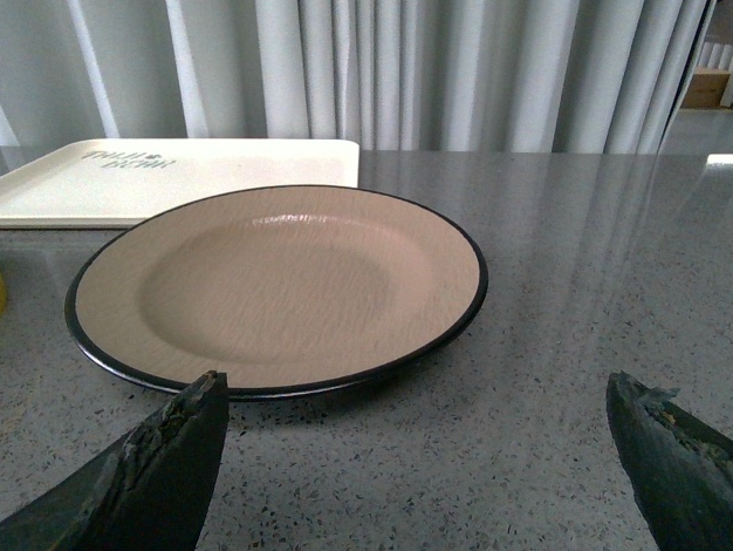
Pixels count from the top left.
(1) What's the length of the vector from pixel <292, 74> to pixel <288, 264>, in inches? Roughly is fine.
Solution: 15 in
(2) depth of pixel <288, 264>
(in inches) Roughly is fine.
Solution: 13 in
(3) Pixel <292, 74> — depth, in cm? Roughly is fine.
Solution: 61 cm
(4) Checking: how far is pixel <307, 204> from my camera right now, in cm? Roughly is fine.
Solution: 35 cm
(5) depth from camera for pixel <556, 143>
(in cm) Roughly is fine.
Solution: 68 cm
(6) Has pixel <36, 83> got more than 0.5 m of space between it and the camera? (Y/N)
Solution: Y
